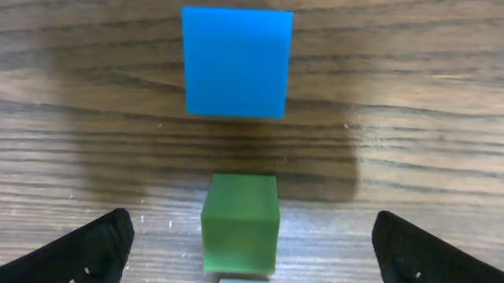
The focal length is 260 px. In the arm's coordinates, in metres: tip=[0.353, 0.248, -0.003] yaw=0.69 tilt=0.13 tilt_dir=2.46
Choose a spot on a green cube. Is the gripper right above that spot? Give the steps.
Green cube: pixel (240, 213)
Going straight down, the gripper lands at: (251, 223)
Gap right in the picture ≈ -0.003 m
Gap up in the picture ≈ 0.012 m
Picture right, in the arm's axes = (cos(yaw), sin(yaw)) = (cos(0.69), sin(0.69)) = (0.771, 0.637)
Picture up, in the arm's axes = (-sin(yaw), cos(yaw)) = (-0.637, 0.771)
Move = gap right × picture right + gap up × picture up = -0.003 × (0.771, 0.637) + 0.012 × (-0.637, 0.771) = (-0.010, 0.007) m
New position = tip + move = (0.353, 0.248) + (-0.010, 0.007) = (0.343, 0.255) m
Distance to move = √((-0.010)² + 0.007²) = 0.012 m
Lined up (within 0.02 m)? 0.012 < 0.02, so yes
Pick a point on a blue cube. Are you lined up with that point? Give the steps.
Blue cube: pixel (237, 39)
Going straight down, the gripper lands at: (251, 223)
Gap right in the picture ≈ -0.005 m
Gap up in the picture ≈ 0.065 m
Picture right, in the arm's axes = (cos(yaw), sin(yaw)) = (cos(0.69), sin(0.69)) = (0.771, 0.637)
Picture up, in the arm's axes = (-sin(yaw), cos(yaw)) = (-0.637, 0.771)
Move = gap right × picture right + gap up × picture up = -0.005 × (0.771, 0.637) + 0.065 × (-0.637, 0.771) = (-0.045, 0.047) m
New position = tip + move = (0.353, 0.248) + (-0.045, 0.047) = (0.308, 0.295) m
Distance to move = √((-0.045)² + 0.047²) = 0.065 m
Lined up (within 0.02 m)? 0.065 ≥ 0.02, so no
